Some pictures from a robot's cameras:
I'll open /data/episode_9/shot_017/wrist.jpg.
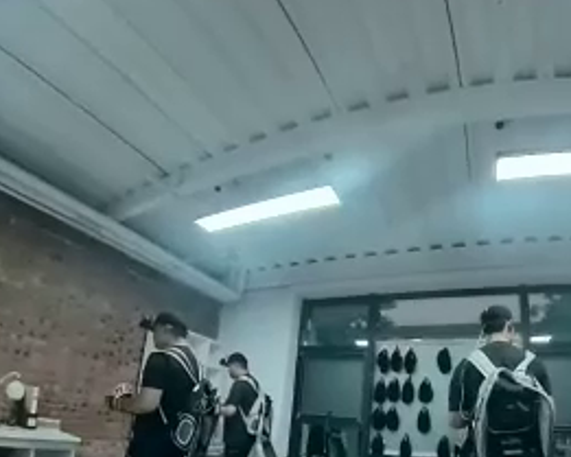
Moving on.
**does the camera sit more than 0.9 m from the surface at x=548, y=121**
Yep.

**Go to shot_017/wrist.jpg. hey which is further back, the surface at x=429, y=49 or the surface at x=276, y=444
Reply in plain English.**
Looks like the surface at x=276, y=444.

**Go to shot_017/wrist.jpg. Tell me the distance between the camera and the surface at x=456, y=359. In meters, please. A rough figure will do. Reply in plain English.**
Roughly 2.9 m from the viewpoint.

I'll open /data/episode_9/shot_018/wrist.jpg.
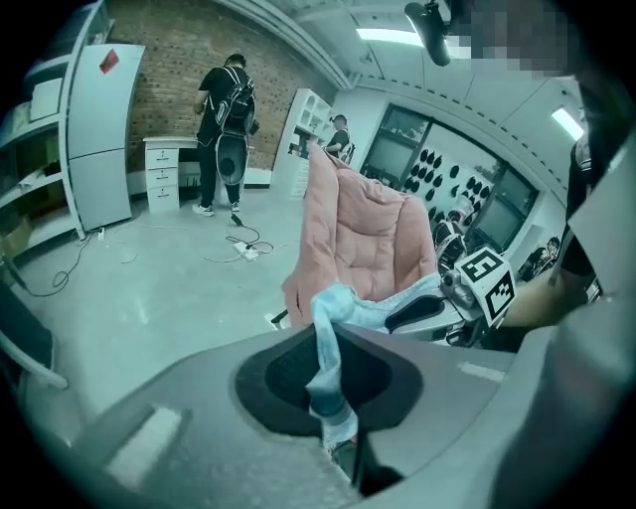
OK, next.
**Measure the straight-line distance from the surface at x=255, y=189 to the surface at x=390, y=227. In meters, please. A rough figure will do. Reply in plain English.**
I get 2.5 m.

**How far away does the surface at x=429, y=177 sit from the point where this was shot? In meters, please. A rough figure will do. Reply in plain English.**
Around 2.4 m.

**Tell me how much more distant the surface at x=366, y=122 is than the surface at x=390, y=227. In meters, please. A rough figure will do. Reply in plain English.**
1.8 m behind.

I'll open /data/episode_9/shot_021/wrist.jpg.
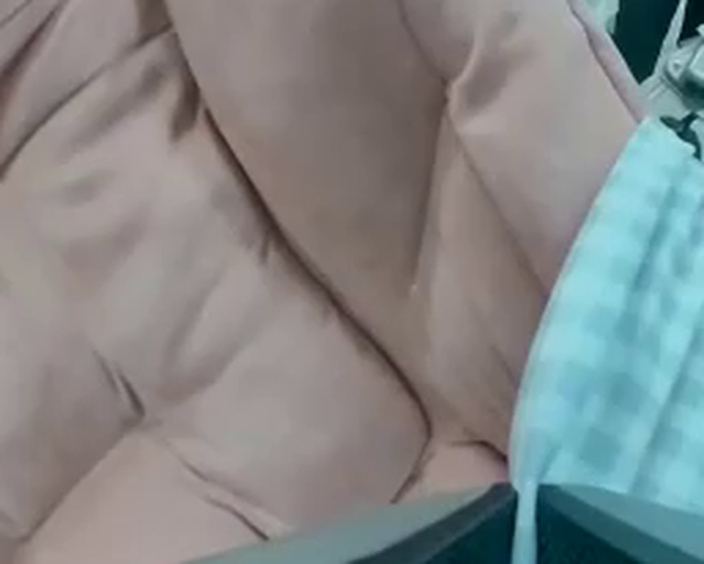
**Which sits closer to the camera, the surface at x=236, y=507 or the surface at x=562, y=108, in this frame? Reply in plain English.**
The surface at x=562, y=108.

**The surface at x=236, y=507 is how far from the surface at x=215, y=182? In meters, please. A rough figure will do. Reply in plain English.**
They're about 0.2 m apart.

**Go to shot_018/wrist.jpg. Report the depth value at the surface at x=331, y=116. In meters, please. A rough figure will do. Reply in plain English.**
2.5 m.

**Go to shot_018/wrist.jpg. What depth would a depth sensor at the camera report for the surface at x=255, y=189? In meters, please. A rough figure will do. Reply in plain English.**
2.5 m.

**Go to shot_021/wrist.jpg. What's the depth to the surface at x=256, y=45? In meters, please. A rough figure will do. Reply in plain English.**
0.2 m.

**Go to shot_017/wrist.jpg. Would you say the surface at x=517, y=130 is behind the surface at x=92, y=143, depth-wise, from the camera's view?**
Nope.

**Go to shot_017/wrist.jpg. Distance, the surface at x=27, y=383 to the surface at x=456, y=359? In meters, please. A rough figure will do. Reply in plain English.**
They're about 4.0 m apart.

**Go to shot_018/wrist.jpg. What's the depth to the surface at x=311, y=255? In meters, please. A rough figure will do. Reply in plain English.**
Depth: 0.3 m.

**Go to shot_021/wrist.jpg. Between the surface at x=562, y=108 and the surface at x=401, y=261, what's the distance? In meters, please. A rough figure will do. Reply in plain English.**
Somewhere around 0.1 m.

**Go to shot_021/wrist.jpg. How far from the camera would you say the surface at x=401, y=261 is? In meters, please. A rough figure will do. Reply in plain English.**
About 0.2 m.

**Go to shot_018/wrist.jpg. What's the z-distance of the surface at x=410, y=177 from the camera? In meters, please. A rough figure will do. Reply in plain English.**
It's 2.6 m away.

